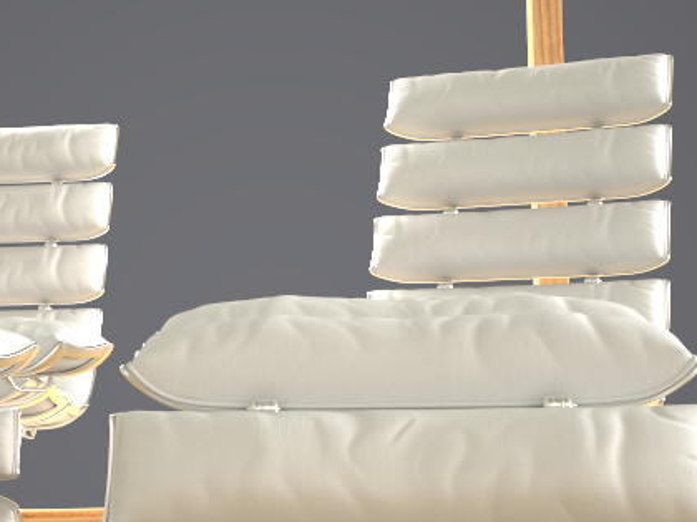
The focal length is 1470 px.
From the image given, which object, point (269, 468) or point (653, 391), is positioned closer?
point (269, 468)

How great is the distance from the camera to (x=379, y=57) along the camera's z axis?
396 cm

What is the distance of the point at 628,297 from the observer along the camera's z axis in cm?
264

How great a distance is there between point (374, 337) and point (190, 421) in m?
0.22

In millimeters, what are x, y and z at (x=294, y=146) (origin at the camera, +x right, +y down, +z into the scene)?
(-144, -304, 3916)

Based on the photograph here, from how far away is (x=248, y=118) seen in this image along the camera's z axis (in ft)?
12.8

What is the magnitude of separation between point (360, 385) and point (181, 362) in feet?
0.58

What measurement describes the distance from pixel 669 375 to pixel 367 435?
32cm

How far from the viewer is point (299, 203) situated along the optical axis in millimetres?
3903

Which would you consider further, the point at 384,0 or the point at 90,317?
the point at 384,0

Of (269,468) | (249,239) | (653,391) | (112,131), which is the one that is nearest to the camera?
(269,468)

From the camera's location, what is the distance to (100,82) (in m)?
3.88

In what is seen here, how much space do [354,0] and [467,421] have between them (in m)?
2.77

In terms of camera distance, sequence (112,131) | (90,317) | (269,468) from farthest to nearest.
1. (112,131)
2. (90,317)
3. (269,468)

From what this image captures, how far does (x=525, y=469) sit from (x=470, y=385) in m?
0.15

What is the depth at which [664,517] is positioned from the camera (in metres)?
1.31

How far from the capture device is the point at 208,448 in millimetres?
1316

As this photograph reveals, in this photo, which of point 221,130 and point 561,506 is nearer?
point 561,506

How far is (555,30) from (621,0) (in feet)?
0.70

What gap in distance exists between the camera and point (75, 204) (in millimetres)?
3340

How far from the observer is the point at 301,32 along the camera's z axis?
12.9ft

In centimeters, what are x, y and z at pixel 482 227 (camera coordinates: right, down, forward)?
(25, -6, 279)

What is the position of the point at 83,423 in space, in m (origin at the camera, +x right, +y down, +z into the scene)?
(-0.69, 0.42, 3.79)
